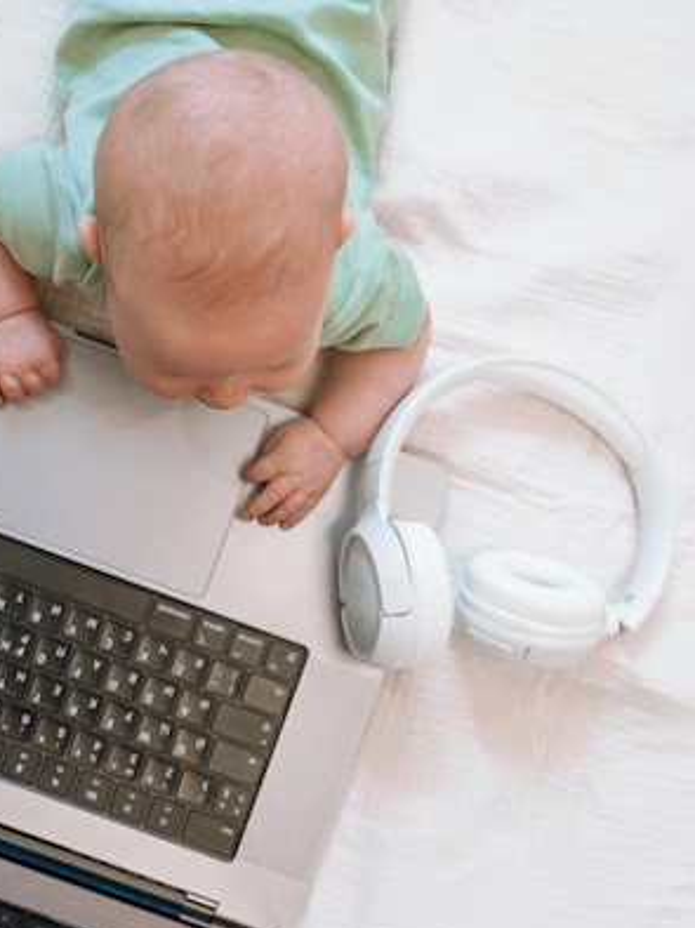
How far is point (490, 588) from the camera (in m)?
0.781
